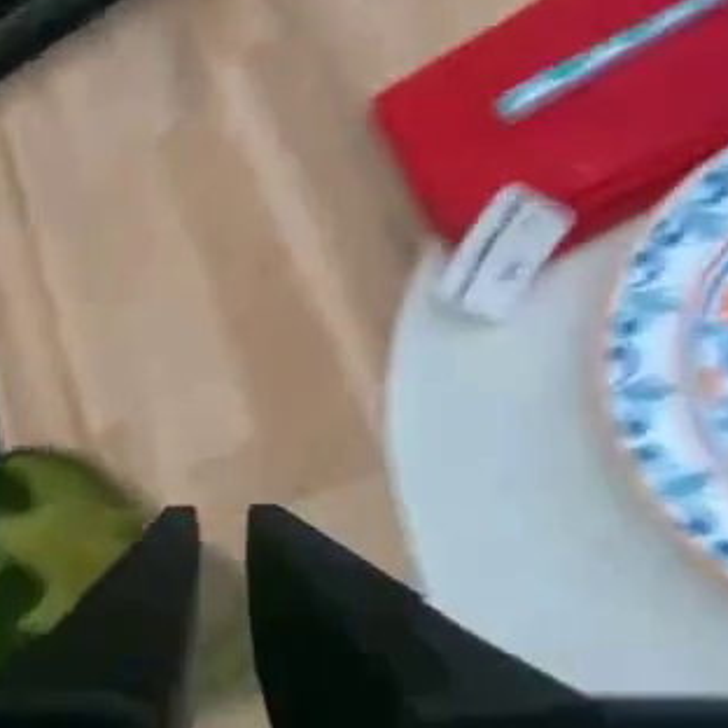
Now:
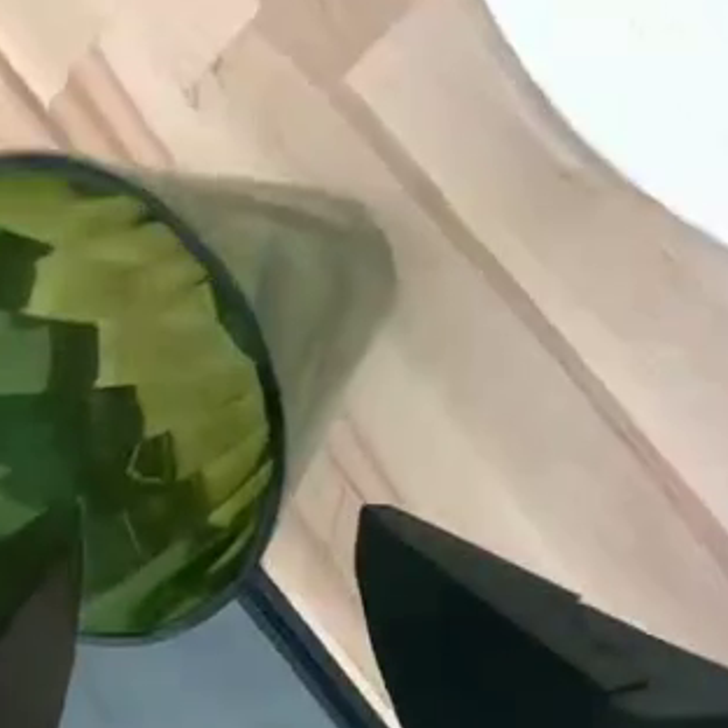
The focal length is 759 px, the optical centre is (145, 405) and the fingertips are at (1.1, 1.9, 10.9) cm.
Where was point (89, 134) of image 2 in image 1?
[114, 464]
